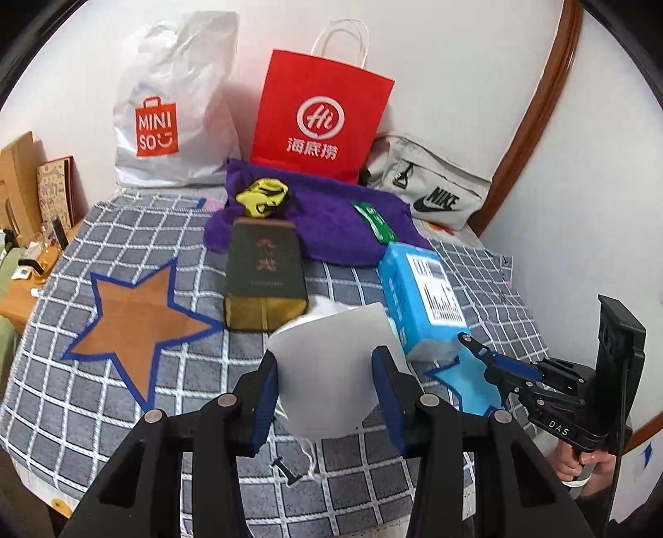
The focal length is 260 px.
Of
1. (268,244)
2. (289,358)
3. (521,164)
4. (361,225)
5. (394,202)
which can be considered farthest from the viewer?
(521,164)

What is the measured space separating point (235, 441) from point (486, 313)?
0.46 m

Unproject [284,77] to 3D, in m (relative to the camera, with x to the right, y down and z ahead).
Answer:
(-0.072, -0.356, 0.318)

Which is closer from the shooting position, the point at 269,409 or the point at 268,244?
the point at 269,409

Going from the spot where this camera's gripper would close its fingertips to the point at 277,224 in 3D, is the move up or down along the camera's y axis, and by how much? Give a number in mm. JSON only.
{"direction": "up", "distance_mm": 111}

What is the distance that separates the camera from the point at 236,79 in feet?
1.23

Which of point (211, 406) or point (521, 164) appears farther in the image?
point (521, 164)

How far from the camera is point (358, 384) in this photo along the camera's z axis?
11.4 cm

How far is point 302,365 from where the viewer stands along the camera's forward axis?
0.345ft

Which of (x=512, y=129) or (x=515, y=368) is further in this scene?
(x=512, y=129)

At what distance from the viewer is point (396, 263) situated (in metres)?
0.33

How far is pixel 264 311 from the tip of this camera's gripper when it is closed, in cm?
12.2

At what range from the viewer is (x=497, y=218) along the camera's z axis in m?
0.69

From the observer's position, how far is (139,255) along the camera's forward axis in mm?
273

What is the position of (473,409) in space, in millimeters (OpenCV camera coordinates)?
(190, 158, 264)

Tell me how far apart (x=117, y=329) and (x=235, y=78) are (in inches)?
20.20

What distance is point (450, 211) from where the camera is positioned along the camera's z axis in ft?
1.81

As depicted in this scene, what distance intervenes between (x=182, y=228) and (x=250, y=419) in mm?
344

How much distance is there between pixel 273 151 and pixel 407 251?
0.31 meters

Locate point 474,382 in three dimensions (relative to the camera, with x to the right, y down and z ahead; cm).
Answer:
(20.3, 13.1, 29.4)

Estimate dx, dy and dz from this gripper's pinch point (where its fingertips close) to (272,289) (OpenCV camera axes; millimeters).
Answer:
(-49, -33, 97)

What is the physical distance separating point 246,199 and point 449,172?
45.2 centimetres

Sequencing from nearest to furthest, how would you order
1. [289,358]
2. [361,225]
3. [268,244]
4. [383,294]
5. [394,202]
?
1. [289,358]
2. [268,244]
3. [383,294]
4. [361,225]
5. [394,202]

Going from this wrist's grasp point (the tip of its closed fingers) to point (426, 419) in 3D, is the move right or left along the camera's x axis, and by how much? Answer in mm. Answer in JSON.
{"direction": "right", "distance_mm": 31}

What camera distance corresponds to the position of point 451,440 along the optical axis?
54 mm

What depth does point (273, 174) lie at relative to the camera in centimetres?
44.6

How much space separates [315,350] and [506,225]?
0.83 m
